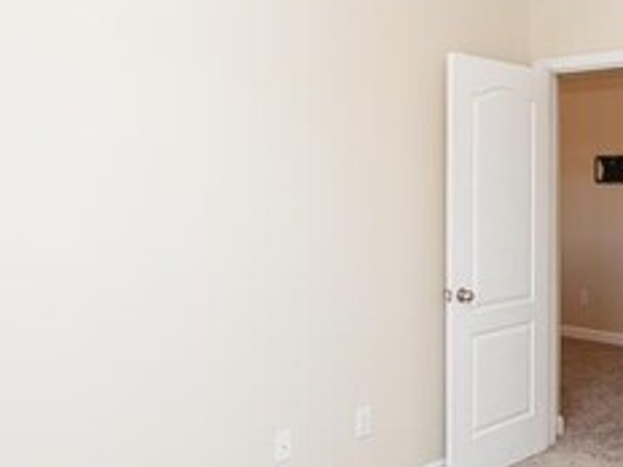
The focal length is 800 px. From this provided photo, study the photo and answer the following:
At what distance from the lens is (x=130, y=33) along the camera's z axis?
9.19 feet

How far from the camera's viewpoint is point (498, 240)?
372 centimetres

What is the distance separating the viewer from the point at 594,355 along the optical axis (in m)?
6.23

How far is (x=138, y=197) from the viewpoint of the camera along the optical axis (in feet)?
9.34

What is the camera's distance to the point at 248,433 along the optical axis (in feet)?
10.3

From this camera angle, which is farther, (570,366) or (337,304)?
(570,366)

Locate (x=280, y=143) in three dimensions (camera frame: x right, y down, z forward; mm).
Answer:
(-93, -343, 3165)

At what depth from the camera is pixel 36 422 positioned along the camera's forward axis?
2693 millimetres

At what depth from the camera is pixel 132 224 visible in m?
2.84

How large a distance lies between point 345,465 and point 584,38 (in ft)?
7.52

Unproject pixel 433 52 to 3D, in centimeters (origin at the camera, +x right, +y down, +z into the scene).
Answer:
(57, -83, 363)

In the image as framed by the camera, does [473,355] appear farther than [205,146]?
Yes

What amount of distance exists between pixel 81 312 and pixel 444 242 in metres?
1.63

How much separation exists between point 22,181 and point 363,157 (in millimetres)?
1315

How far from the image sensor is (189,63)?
2.93 meters

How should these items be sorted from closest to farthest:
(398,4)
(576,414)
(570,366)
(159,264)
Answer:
1. (159,264)
2. (398,4)
3. (576,414)
4. (570,366)

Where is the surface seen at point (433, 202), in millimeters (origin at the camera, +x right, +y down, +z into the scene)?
(575, -143, 3685)

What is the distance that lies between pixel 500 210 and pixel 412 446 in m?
1.16

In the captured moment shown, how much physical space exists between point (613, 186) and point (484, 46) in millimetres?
3370

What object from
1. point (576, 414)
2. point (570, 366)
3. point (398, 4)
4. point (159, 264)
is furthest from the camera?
point (570, 366)

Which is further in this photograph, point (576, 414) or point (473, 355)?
point (576, 414)

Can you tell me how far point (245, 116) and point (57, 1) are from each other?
0.71 metres

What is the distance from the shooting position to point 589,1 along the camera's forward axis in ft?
12.2
